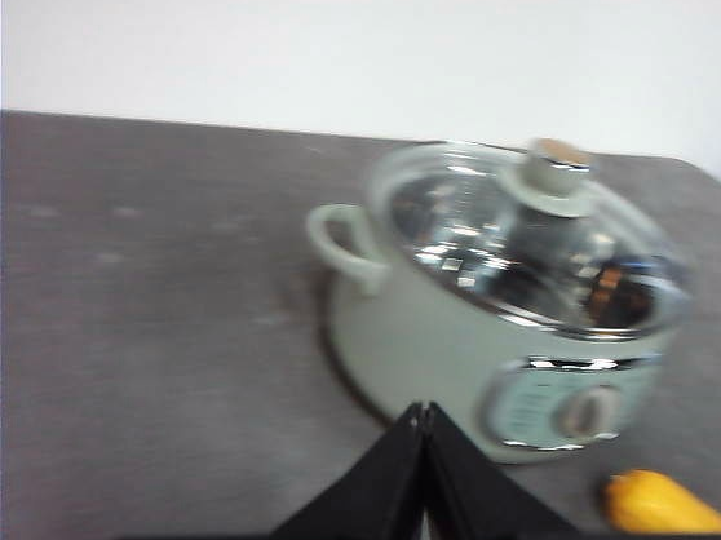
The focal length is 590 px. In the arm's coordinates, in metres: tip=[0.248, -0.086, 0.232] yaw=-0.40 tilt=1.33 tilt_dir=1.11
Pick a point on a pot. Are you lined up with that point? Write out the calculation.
Pot: at (443, 291)
Going straight down, the gripper lands: below the image
Gap right in the image ≈ 0.034 m
Gap up in the image ≈ 0.185 m
Image right, in the arm's axes = (cos(yaw), sin(yaw)) = (cos(-0.40), sin(-0.40)) = (0.921, -0.389)
Image up, in the arm's axes = (-sin(yaw), cos(yaw)) = (0.389, 0.921)
Move = gap right * image right + gap up * image up = 0.034 * (0.921, -0.389) + 0.185 * (0.389, 0.921) = (0.103, 0.157) m
Target = tip + move = (0.248, -0.086) + (0.103, 0.157) = (0.351, 0.071) m
Distance to move = sqrt(0.103^2 + 0.157^2) = 0.188 m
Lined up (within 0.02 m)? 0.188 >= 0.02, so no
